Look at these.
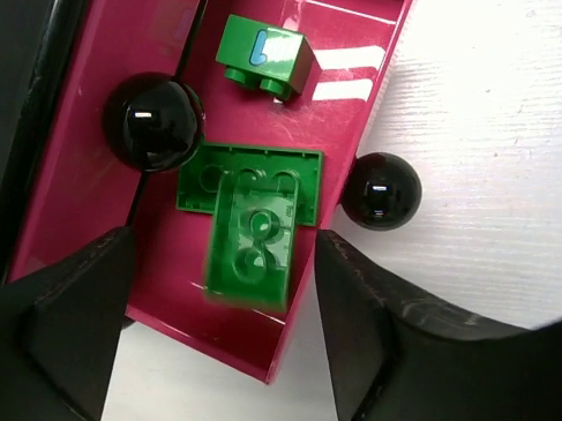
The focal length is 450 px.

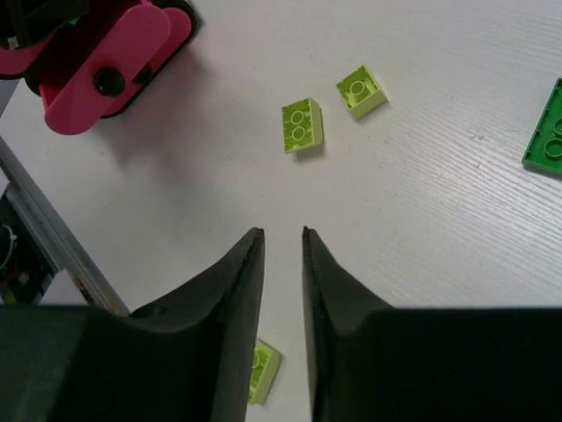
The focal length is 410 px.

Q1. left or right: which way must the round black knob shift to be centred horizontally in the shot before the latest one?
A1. left

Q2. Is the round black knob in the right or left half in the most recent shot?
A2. left

